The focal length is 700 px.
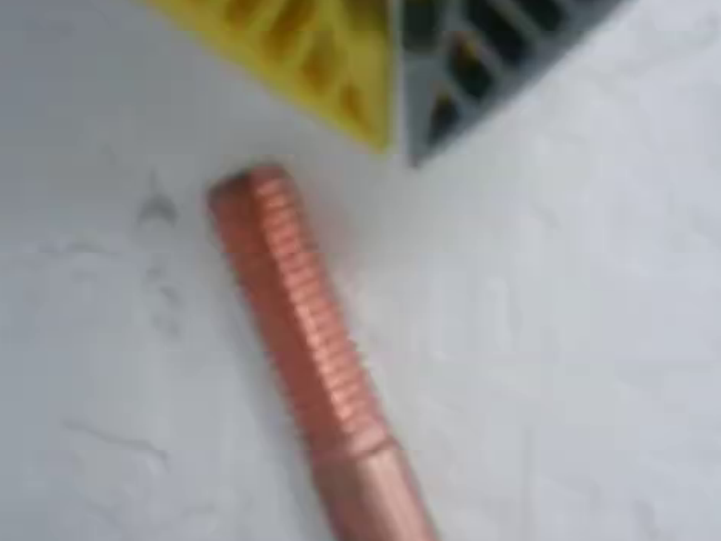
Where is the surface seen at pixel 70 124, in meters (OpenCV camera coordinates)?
(-0.061, -0.031, 0.151)

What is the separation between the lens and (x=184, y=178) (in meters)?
0.148

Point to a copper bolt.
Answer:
(322, 393)

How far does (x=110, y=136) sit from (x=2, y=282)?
0.037 meters

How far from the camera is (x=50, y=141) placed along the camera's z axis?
15.1cm

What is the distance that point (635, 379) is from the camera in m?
0.144

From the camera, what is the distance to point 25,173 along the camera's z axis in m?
0.150

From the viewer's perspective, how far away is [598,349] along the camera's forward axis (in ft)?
0.475

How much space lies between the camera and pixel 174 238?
0.147m

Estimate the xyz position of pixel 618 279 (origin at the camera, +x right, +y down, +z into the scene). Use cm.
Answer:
(5.4, 0.2, 14.5)

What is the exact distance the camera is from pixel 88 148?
0.150 metres

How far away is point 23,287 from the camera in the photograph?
146 mm
